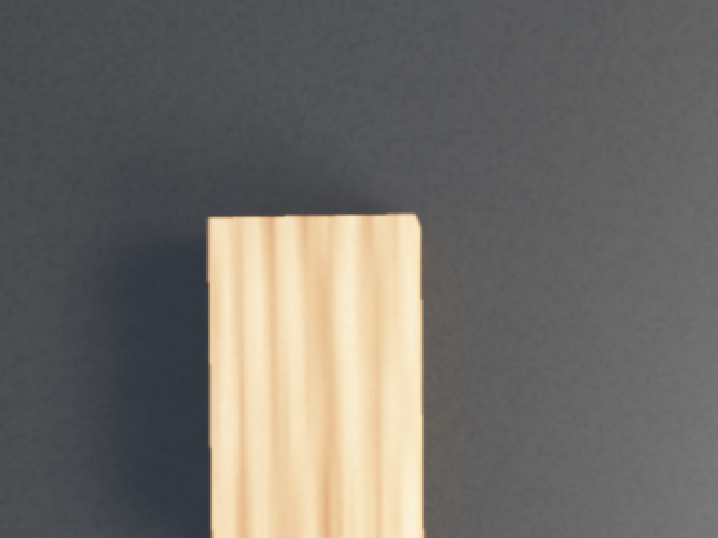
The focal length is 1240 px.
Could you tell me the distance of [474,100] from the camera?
10.27 inches

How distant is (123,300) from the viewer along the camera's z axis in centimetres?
26.5

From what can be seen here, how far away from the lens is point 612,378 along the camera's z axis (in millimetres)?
255

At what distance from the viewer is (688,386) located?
25.4 centimetres

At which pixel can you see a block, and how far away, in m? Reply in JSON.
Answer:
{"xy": [316, 411], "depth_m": 0.231}

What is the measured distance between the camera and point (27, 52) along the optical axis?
269 mm

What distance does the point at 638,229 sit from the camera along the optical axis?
25.7 cm

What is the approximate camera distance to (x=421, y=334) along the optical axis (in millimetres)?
259
